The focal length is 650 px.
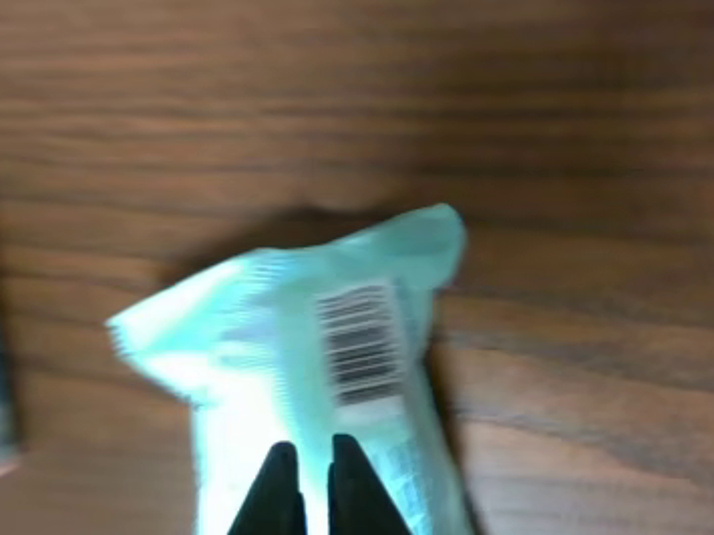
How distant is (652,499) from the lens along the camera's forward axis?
6.04 inches

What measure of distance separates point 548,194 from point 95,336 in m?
0.12

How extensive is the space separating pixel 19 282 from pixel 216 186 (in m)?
0.07

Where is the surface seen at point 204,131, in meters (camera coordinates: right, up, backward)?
(-0.041, 0.036, -0.170)

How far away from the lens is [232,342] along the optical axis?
0.16 metres

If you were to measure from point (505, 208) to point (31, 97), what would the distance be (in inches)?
5.27

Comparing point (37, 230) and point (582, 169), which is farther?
point (37, 230)

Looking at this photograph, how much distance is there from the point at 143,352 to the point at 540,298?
9.9cm

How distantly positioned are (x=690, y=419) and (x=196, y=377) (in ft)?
0.38

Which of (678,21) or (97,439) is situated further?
(97,439)

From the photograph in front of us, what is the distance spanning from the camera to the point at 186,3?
170 millimetres

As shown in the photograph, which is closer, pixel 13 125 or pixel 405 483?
pixel 405 483

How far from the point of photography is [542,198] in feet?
0.52

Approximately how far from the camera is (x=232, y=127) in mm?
169

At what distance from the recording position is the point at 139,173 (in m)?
0.17

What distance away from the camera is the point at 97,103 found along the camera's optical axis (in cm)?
17.4

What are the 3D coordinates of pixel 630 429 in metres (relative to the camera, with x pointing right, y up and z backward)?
(0.062, -0.037, -0.154)

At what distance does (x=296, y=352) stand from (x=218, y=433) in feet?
0.10

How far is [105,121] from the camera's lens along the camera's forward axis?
17.4 cm

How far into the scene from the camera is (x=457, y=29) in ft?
0.53

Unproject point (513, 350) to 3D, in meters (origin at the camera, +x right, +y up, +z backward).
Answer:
(0.037, -0.020, -0.158)
